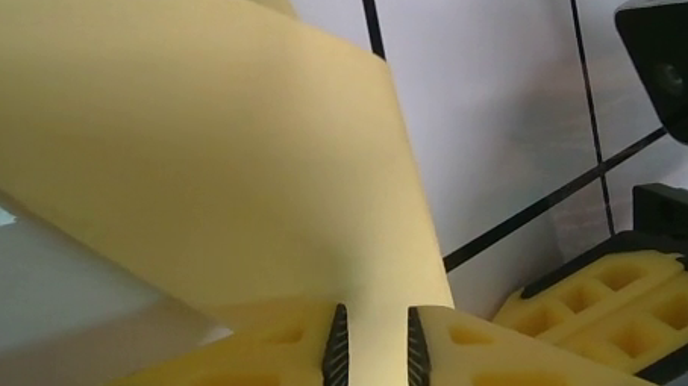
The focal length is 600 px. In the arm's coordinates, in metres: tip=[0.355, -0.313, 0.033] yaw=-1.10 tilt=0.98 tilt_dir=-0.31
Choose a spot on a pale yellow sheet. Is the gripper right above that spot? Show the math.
Pale yellow sheet: pixel (212, 141)
Spot straight below the gripper: (287, 315)
Offset right in the picture ≈ -0.023 m
Offset up in the picture ≈ 0.029 m
Picture right, in the arm's axes = (cos(yaw), sin(yaw)) = (cos(-1.10), sin(-1.10)) = (0.454, -0.891)
Picture up, in the arm's axes = (-sin(yaw), cos(yaw)) = (0.891, 0.454)
Move = offset right × picture right + offset up × picture up = -0.023 × (0.454, -0.891) + 0.029 × (0.891, 0.454) = (0.015, 0.034) m
Goal = tip + move = (0.355, -0.313) + (0.015, 0.034) = (0.370, -0.279) m
Length of the move = √(0.015² + 0.034²) = 0.037 m
Lined up (within 0.02 m)? 0.037 ≥ 0.02, so no
